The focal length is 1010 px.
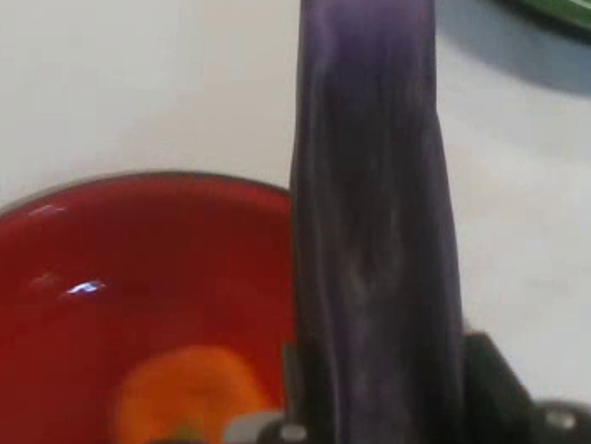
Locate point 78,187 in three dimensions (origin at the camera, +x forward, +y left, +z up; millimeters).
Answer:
(372, 81, 13)

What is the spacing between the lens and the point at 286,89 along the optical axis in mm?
411

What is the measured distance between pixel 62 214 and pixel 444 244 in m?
0.220

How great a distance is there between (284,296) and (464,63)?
12.7cm

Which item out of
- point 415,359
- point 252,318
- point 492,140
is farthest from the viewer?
point 492,140

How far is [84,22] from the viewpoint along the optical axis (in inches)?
16.55

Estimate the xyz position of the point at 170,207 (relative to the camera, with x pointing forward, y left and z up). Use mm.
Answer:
(370, 46, 5)

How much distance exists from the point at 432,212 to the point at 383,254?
0.037 ft

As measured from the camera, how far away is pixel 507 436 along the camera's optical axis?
5.76 inches

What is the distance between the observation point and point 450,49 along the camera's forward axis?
42.1cm

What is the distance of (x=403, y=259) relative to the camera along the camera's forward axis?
17.3 centimetres

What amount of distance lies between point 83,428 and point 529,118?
8.22 inches

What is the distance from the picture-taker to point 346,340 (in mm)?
170

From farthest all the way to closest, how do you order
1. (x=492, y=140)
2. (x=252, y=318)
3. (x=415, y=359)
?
(x=492, y=140) > (x=252, y=318) > (x=415, y=359)

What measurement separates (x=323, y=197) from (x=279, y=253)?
19.0cm

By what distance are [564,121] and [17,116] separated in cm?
21.7

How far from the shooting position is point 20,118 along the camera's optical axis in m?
0.404

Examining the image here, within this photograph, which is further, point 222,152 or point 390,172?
point 222,152

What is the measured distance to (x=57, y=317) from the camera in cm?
36.6

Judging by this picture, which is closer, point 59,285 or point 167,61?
point 59,285

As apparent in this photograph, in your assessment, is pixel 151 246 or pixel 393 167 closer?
pixel 393 167

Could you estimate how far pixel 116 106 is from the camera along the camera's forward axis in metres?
0.406

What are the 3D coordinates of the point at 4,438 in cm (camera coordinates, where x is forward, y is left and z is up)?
(35.2, 10.2, -7.6)
